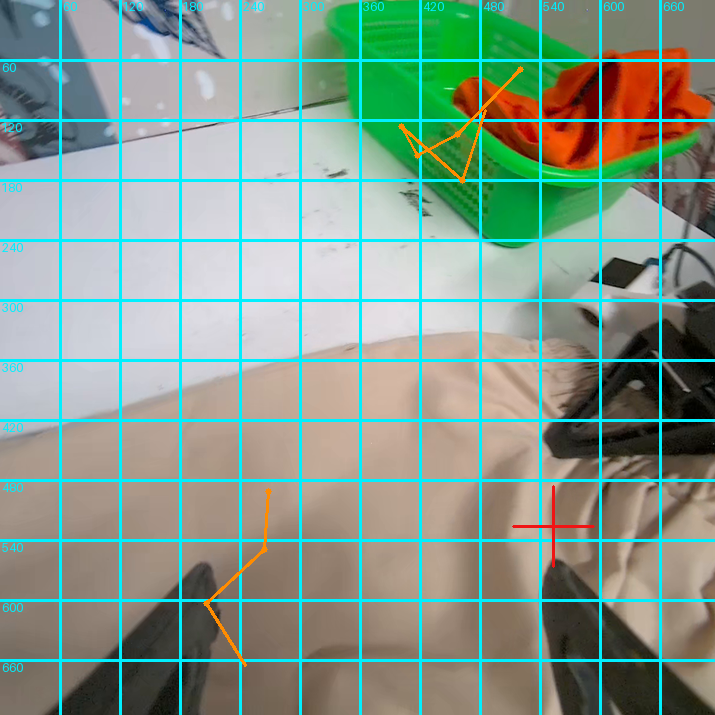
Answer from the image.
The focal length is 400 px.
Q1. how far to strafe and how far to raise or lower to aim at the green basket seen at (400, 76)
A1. Right: 2.8 cm; up: 13.3 cm

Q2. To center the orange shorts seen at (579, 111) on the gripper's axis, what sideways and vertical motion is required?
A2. Right: 17.2 cm; up: 10.3 cm

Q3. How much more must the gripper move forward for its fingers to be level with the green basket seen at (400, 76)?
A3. Approx. 38.0 cm

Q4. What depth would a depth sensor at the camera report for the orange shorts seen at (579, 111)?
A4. Approx. 33.0 cm

